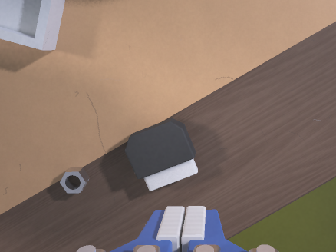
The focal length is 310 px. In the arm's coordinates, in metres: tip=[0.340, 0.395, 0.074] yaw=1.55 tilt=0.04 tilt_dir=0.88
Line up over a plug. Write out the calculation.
Plug: pixel (162, 154)
Spot straight below the gripper: (193, 156)
Offset right in the image ~ -0.017 m
Offset up in the image ~ 0.002 m
Image right, in the arm's axes = (cos(yaw), sin(yaw)) = (cos(1.55), sin(1.55)) = (0.021, 1.000)
Image up, in the arm's axes = (-sin(yaw), cos(yaw)) = (-1.000, 0.021)
Move = offset right * image right + offset up * image up = -0.017 * (0.021, 1.000) + 0.002 * (-1.000, 0.021) = (-0.002, -0.017) m
New position = tip + move = (0.340, 0.395) + (-0.002, -0.017) = (0.338, 0.378) m
Length of the move = sqrt((-0.002)**2 + (-0.017)**2) = 0.017 m
Lined up before moving (within 0.02 m)? 0.017 < 0.02, so yes
